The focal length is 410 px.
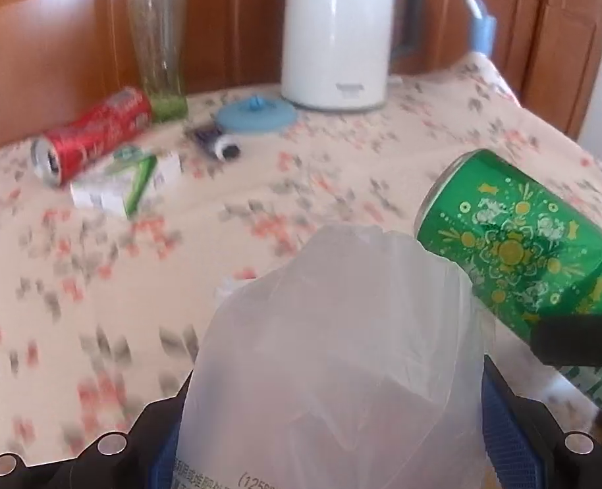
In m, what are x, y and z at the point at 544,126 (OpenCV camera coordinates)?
(0.306, -0.157, 0.435)

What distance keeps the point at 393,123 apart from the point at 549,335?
0.387 meters

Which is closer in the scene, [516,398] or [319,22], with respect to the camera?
[516,398]

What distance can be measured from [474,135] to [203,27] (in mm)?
388

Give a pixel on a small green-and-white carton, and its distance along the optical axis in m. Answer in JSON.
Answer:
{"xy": [132, 180], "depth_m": 0.308}

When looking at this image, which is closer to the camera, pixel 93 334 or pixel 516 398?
pixel 516 398

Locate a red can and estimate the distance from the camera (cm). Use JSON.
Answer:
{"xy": [92, 137], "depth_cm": 35.3}

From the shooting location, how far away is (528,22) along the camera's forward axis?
71.0 cm

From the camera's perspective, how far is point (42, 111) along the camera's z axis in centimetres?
45.8

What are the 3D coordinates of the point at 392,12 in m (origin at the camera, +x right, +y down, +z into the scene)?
(0.108, -0.295, 0.442)

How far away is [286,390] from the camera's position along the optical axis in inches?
3.28

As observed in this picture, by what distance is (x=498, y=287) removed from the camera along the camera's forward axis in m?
0.147

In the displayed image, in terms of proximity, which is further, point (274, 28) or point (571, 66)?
point (571, 66)

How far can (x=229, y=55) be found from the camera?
1.747 ft

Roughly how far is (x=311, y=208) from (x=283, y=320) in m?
0.225

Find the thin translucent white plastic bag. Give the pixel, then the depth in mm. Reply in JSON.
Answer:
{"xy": [329, 427], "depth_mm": 79}

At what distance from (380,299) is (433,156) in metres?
0.337

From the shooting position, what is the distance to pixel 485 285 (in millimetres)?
151

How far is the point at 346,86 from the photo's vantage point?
462mm

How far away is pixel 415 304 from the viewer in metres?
0.097
